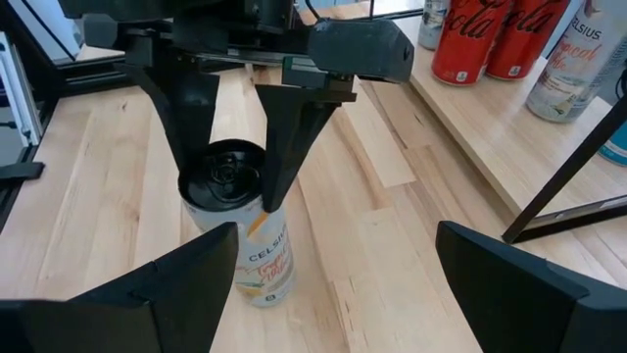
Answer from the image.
Which half of the picture (right or left) would you mask so that the blue can @ (612, 151) disappears? right
To give the blue can @ (612, 151) more sideways clearance from the red can @ (473, 23), which way should the blue can @ (612, 151) be slid in the image, left or right? right
Using the usual image convention with the origin at the top-left corner, which has a greater row index: the blue can @ (612, 151) or the red can @ (473, 23)? the blue can
